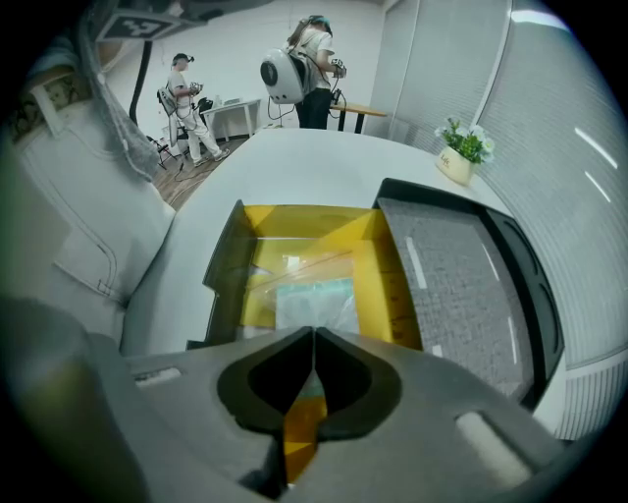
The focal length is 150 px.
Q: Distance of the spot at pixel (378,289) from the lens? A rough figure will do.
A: 13cm
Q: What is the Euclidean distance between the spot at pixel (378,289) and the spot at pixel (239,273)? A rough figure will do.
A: 13cm
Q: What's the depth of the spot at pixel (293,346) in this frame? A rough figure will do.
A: 8cm
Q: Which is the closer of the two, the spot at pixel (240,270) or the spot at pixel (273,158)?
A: the spot at pixel (240,270)
